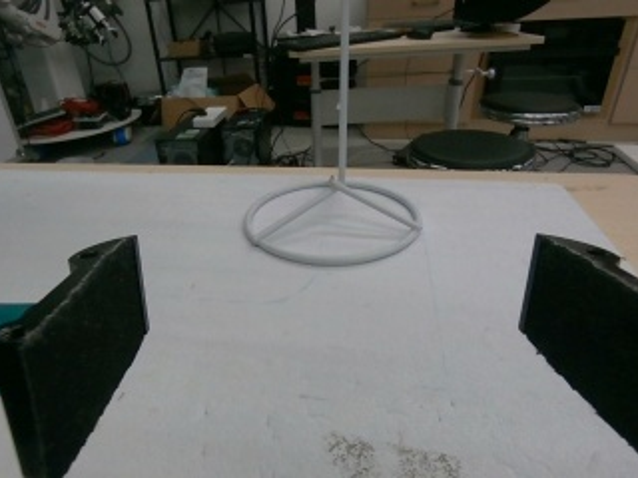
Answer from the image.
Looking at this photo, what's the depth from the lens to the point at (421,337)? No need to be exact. about 23 cm
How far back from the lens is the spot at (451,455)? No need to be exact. about 17 cm
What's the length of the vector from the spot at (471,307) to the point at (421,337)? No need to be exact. about 4 cm
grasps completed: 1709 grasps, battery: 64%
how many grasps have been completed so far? 1709 grasps have been completed so far.
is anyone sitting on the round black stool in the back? no, it's empty
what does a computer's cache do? it keeps recently or often used data close at hand so the computer can get to it faster.
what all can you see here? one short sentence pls there's a light tabletop with a round-based stand on it, two dark gripper fingers, and stools, a desk, shelves and cardboard boxes behind.
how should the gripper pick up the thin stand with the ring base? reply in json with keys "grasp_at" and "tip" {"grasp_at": "the upright pole, low down near the base", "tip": "close gently and lift straight up so it doesn't tip over"}
